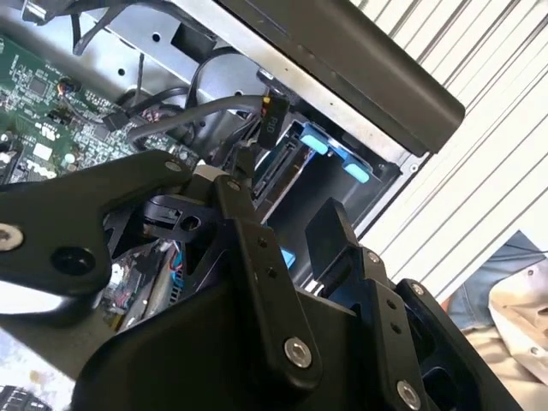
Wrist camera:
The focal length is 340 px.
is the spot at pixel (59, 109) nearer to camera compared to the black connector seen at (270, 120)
no
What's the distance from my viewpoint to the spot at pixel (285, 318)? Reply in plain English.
Estimated at 7.0 cm.
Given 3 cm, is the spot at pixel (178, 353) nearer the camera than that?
no
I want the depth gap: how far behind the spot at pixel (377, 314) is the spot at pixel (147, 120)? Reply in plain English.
21.6 cm behind.
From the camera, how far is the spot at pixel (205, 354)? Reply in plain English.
Around 6.3 cm.
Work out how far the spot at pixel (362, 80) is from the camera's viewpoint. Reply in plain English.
It's about 16.6 cm away.
